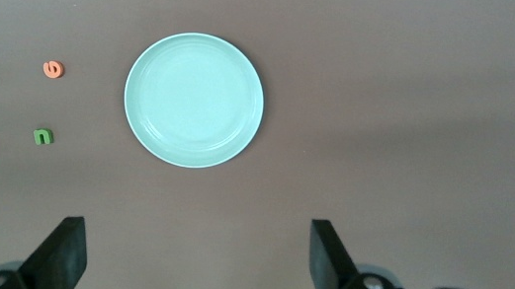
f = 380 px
the blue plate at (195,97) lateral position vs fingertips: Left: 32mm
TCP approach offset of the blue plate at (195,97): 401mm
tool-frame up/down offset to the blue plate at (195,97): Up: 2mm
